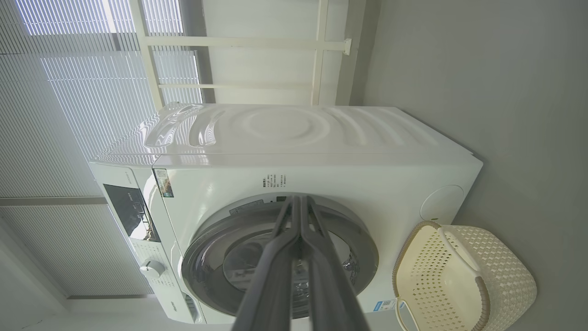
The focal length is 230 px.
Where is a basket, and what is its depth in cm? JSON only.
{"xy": [464, 285], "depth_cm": 56.9}
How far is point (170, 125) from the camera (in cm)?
59.7
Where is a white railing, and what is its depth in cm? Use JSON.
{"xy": [319, 44], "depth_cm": 114.4}
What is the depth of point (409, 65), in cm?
80.8
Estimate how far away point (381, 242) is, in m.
0.56
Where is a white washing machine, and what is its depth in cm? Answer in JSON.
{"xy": [199, 176], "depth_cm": 43.6}
